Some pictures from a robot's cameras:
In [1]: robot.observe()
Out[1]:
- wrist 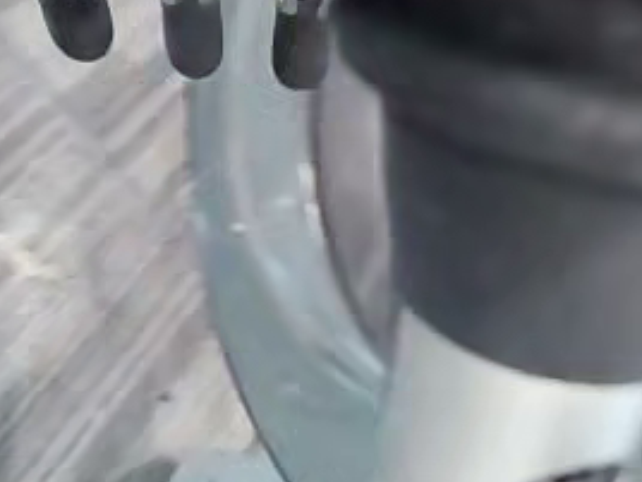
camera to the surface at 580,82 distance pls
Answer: 0.052 m
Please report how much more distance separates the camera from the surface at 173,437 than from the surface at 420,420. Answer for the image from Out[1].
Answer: 0.508 m
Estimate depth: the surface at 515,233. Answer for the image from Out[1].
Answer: 0.064 m
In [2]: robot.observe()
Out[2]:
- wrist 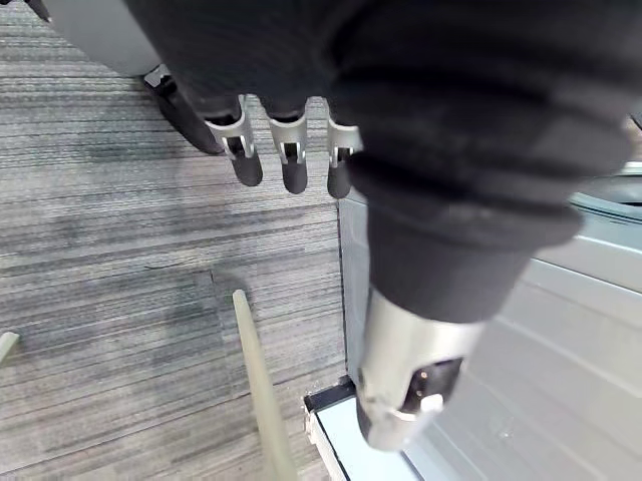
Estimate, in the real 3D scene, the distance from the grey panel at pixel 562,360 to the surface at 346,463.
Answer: 0.513 m
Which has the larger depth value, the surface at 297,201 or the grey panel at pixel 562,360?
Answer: the surface at 297,201
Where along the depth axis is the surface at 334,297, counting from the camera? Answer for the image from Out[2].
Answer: 0.676 m
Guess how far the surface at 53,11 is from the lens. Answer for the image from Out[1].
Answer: 0.172 m
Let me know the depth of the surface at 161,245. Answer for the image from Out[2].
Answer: 0.513 m
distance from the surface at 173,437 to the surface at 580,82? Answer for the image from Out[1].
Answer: 0.583 m
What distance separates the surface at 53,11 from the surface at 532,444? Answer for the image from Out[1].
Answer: 0.150 m
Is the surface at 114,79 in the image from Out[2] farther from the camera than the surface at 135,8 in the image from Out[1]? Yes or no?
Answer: no
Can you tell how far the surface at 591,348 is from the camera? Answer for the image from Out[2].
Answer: 0.210 m
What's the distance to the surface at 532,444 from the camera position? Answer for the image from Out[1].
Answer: 0.080 m
